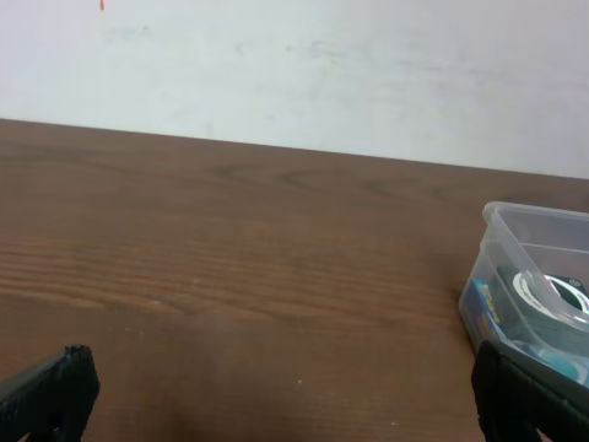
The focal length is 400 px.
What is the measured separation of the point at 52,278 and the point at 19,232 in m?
0.079

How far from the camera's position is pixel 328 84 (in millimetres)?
558

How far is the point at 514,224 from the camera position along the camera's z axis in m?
0.324

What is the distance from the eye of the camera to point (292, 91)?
561 millimetres

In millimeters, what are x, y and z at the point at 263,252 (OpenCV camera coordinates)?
(-31, 31, 388)

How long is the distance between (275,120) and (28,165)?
0.325 meters

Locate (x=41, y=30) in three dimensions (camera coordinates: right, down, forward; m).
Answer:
(-0.331, -0.249, 0.501)

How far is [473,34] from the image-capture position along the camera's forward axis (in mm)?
537

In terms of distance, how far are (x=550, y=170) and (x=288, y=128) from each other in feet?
1.394

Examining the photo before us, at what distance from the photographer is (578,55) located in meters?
0.559

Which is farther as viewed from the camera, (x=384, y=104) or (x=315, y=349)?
(x=384, y=104)

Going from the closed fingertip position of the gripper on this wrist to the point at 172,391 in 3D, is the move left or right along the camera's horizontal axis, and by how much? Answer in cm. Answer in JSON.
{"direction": "left", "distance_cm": 7.4}

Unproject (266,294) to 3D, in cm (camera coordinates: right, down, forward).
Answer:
(-2.4, 6.3, 34.3)

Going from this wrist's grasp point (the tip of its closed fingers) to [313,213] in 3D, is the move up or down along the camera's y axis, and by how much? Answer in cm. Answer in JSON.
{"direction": "up", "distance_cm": 4.3}

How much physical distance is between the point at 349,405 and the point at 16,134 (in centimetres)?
54.3

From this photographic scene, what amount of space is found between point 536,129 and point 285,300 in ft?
1.656

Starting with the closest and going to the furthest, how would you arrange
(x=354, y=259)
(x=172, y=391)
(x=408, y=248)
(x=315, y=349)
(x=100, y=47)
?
(x=172, y=391) → (x=315, y=349) → (x=354, y=259) → (x=408, y=248) → (x=100, y=47)

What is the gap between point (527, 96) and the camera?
584 mm

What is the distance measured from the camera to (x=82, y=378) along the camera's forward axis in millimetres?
88

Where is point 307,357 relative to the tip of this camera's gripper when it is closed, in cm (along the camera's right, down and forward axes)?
(1.5, 6.7, 19.9)

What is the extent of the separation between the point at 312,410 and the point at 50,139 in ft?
1.606

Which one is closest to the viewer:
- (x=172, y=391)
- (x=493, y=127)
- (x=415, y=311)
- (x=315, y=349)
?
(x=172, y=391)

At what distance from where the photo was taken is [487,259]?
31.9cm

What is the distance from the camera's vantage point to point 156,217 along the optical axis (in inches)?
16.08

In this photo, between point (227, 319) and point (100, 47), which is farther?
point (100, 47)

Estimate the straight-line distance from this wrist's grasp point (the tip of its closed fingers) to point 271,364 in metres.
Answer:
0.203
